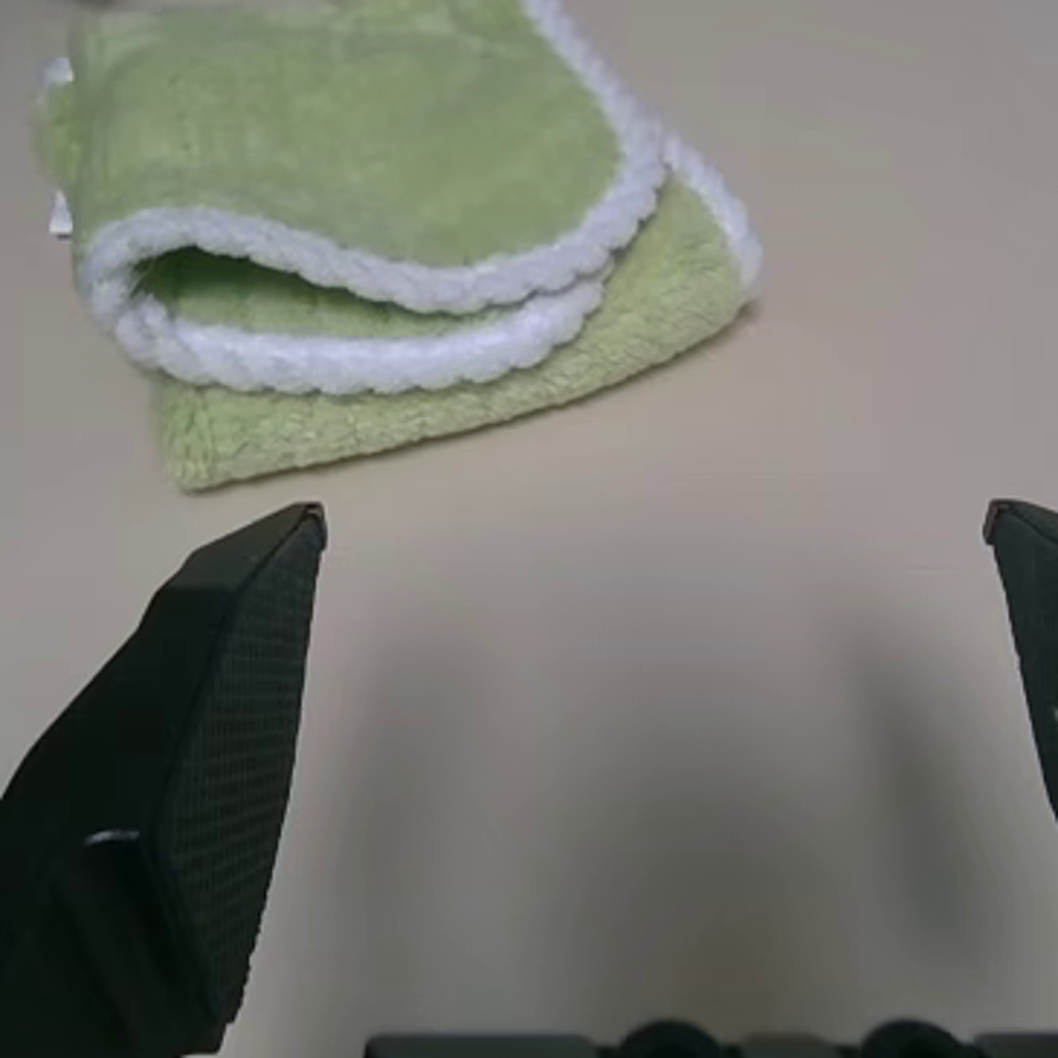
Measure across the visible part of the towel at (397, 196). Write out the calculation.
Physical size ≈ 12.3 cm
Opposite edges: (76, 272), (669, 133)
Size in the image = sqrt((669 - 76)^2 + (272 - 133)^2) = 609 px
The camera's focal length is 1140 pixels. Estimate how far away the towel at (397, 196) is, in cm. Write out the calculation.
Depth = focal length * physical size / size in the image = 1140 * 12.3 / 609 = 23.0 cm
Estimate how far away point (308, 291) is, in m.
0.217
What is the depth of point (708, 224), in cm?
23.9
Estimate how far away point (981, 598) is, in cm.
20.6
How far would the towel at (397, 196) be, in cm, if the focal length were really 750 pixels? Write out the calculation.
Depth = focal length * physical size / size in the image = 750 * 12.3 / 609 = 15.1 cm
